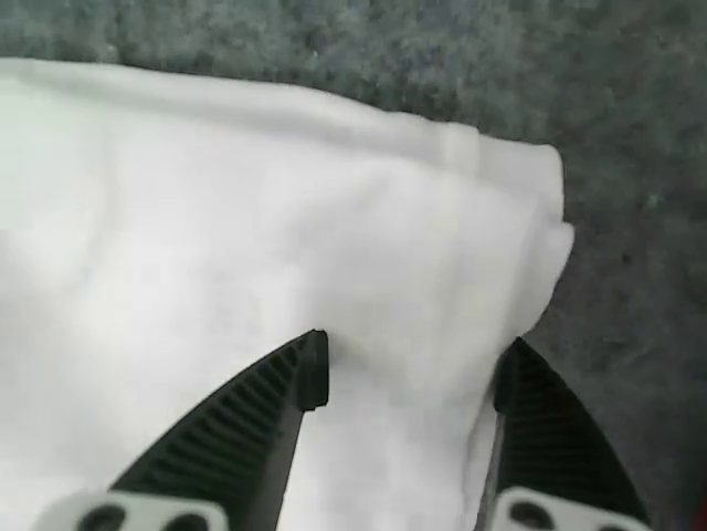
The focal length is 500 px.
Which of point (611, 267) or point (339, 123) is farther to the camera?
point (611, 267)

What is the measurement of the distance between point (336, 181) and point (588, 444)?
0.07 m

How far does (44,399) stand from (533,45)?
161 mm

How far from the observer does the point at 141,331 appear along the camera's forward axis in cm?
13.3

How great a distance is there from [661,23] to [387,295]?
3.87 inches

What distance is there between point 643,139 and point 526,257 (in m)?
0.05

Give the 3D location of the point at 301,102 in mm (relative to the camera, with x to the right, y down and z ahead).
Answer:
(-15, -39, 120)

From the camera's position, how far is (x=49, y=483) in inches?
5.57

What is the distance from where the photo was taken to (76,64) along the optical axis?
129 millimetres

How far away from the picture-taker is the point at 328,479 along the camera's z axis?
13.7 centimetres

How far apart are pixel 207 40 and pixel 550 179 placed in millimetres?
94

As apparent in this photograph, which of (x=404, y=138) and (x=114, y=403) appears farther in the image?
(x=114, y=403)

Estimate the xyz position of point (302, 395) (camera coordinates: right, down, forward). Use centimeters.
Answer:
(-1.4, 3.0, 11.5)

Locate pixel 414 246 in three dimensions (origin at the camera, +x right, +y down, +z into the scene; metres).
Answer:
(0.012, -0.005, 0.120)

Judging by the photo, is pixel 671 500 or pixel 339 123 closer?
pixel 339 123

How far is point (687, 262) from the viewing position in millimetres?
138

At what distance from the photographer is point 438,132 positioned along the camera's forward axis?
117 mm

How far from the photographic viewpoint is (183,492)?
0.260ft

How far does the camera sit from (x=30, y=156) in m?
0.12

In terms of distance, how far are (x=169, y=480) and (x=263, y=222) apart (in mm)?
62

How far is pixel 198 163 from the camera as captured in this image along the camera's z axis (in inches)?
4.70
